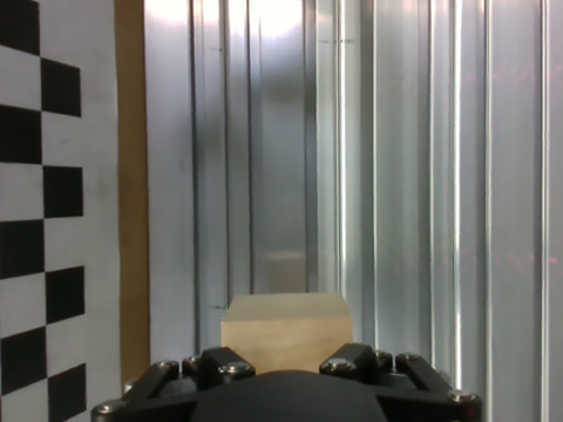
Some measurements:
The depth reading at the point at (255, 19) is 36.8 cm.
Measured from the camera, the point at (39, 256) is 29.1 cm away.
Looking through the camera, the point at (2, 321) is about 27.2 cm away.
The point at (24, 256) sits 28.3 cm from the camera.
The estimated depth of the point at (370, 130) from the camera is 36.8 cm.
